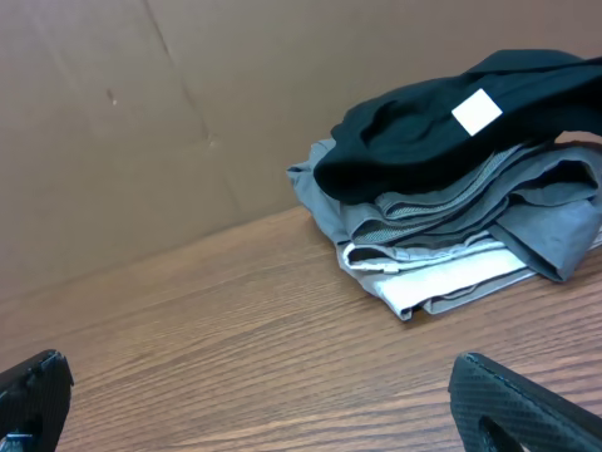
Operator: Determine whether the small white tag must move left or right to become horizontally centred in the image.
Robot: left
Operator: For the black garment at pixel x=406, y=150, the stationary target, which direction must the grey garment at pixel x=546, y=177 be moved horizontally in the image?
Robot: left
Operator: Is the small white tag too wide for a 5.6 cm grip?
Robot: No
